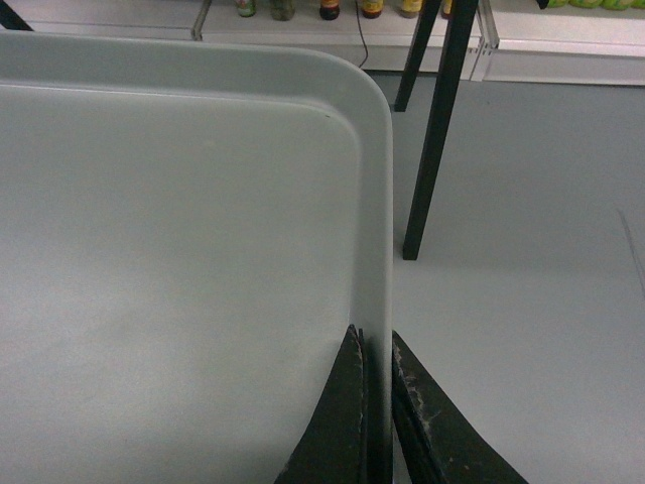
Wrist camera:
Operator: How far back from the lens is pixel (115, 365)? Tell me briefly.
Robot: About 10.0 cm.
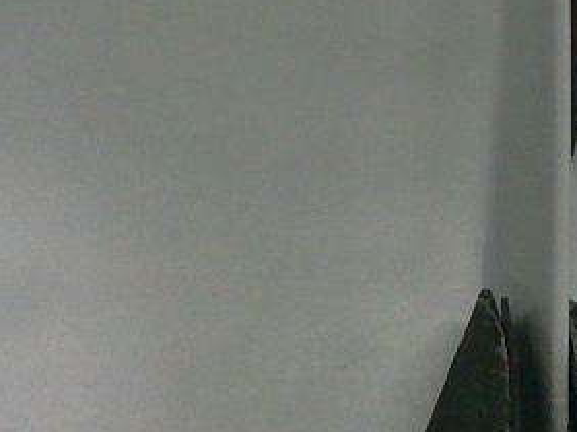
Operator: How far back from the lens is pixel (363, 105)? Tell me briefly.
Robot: About 12.3 cm.
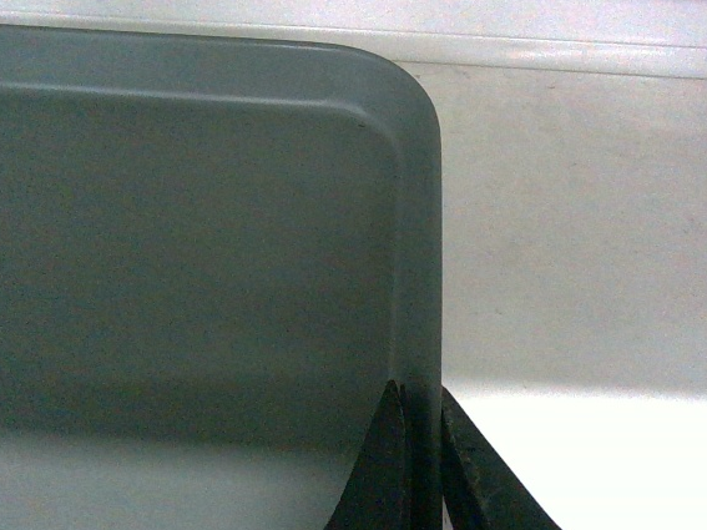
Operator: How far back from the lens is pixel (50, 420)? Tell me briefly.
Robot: About 10.3 cm.
